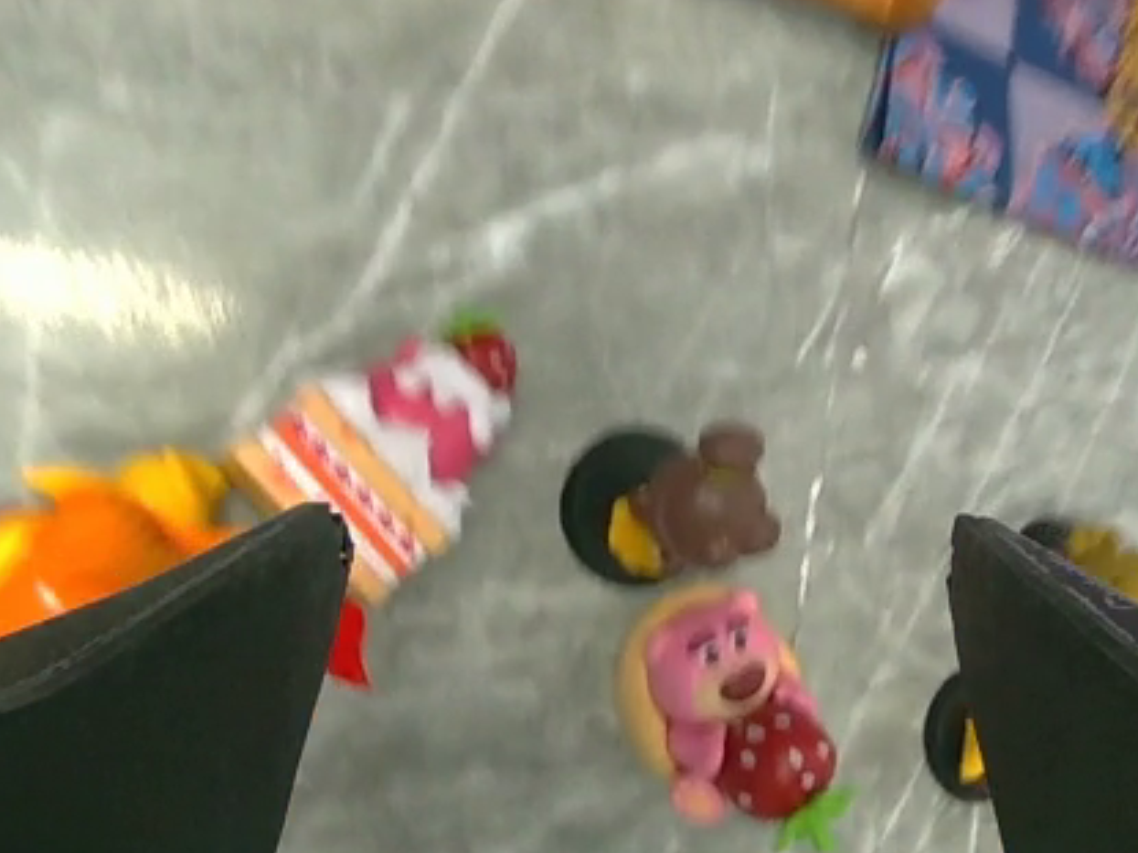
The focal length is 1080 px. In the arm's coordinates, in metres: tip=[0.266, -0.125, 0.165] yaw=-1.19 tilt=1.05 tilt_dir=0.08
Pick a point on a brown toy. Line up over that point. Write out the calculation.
Brown toy: at (651, 508)
Spot straight below the gripper: (444, 525)
Gap right in the picture ~ 0.053 m
Gap up in the picture ~ 0.004 m
Picture right, in the arm's axes = (cos(yaw), sin(yaw)) = (cos(-1.19), sin(-1.19)) = (0.372, -0.928)
Picture up, in the arm's axes = (-sin(yaw), cos(yaw)) = (0.928, 0.372)
Move = gap right * picture right + gap up * picture up = 0.053 * (0.372, -0.928) + 0.004 * (0.928, 0.372) = (0.023, -0.048) m
Goal = tip + move = (0.266, -0.125) + (0.023, -0.048) = (0.289, -0.173) m
Distance to move = sqrt(0.023**2 + (-0.048)**2) = 0.053 m
Already lined up (within 0.02 m)? 0.053 >= 0.02, so no
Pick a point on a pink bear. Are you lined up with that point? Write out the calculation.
Pink bear: at (711, 662)
Spot straight below the gripper: (444, 525)
Gap right in the picture ~ 0.073 m
Gap up in the picture ~ -0.036 m
Picture right, in the arm's axes = (cos(yaw), sin(yaw)) = (cos(-1.19), sin(-1.19)) = (0.372, -0.928)
Picture up, in the arm's axes = (-sin(yaw), cos(yaw)) = (0.928, 0.372)
Move = gap right * picture right + gap up * picture up = 0.073 * (0.372, -0.928) + (-0.036) * (0.928, 0.372) = (-0.006, -0.081) m
Goal = tip + move = (0.266, -0.125) + (-0.006, -0.081) = (0.260, -0.206) m
Distance to move = sqrt((-0.006)**2 + (-0.081)**2) = 0.081 m
Lined up (within 0.02 m)? 0.081 >= 0.02, so no
